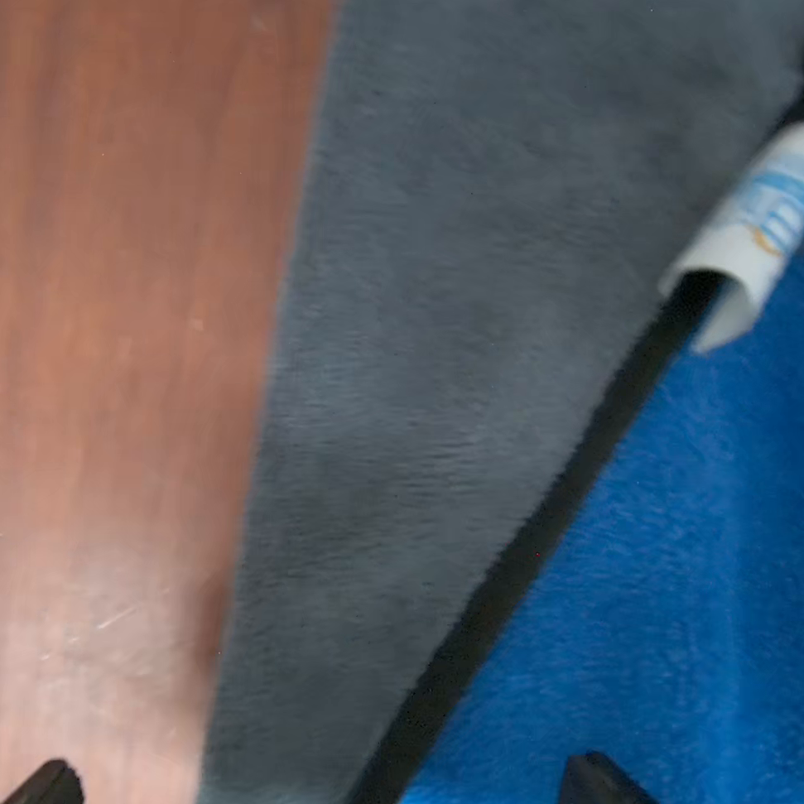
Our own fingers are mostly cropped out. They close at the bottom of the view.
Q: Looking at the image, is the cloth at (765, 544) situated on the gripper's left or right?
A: Looks like right.
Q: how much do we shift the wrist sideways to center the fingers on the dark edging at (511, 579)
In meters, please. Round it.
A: Just about 0.04 meters right.
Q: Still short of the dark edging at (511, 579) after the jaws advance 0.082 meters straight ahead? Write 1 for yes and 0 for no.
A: 0
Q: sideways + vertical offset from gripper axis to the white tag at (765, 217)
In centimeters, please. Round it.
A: Move the gripper 7 centimeters right and 8 centimeters up.
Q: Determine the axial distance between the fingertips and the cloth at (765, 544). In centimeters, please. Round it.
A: About 4 centimeters.
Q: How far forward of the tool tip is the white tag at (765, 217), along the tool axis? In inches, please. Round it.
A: It's 2 inches.
